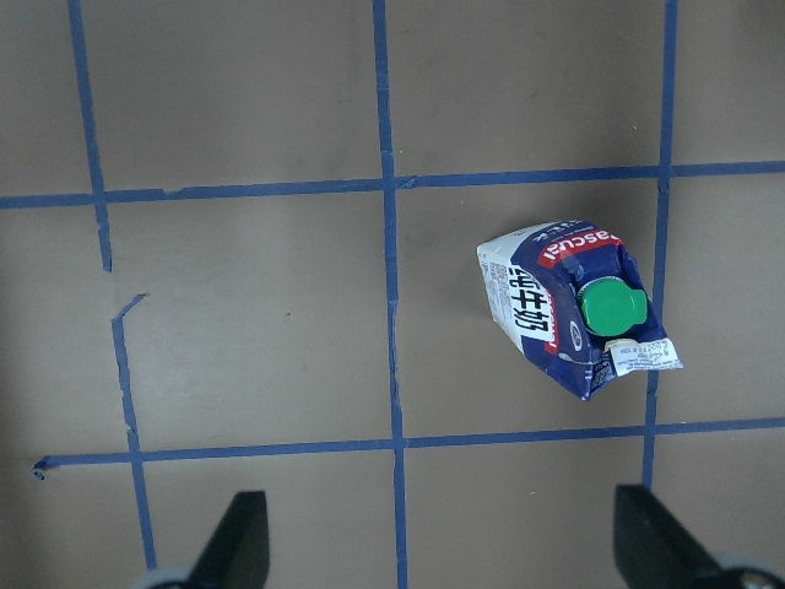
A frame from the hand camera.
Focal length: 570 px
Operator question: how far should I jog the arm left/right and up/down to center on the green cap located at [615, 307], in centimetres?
Right: 10.8 centimetres / up: 3.3 centimetres
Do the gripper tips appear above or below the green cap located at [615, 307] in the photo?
Below
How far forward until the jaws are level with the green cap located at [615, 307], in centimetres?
15.8 centimetres
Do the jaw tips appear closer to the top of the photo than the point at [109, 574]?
Yes
